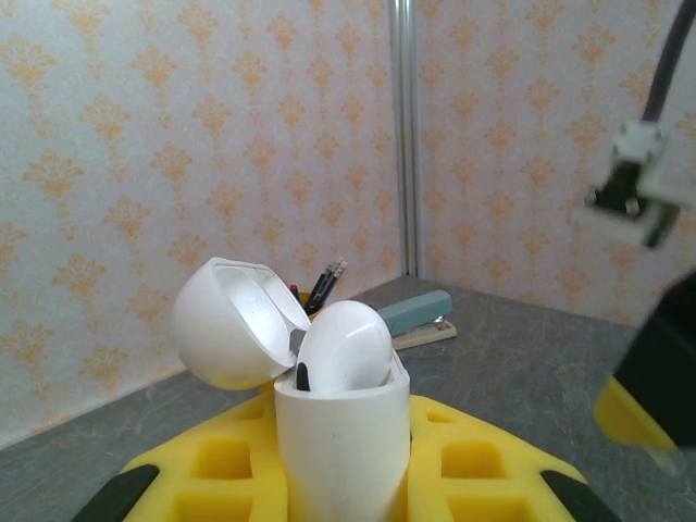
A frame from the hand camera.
Please tell me the depth of the case seen at column 343, row 430 as seen from the camera. -> Around 5.8 centimetres
distance the case seen at column 343, row 430 and point column 487, row 284 -> Around 84.8 centimetres
What's the camera's distance to point column 574, row 425? -> Around 43.5 centimetres
Camera distance of point column 163, row 140? -> Around 57.7 centimetres
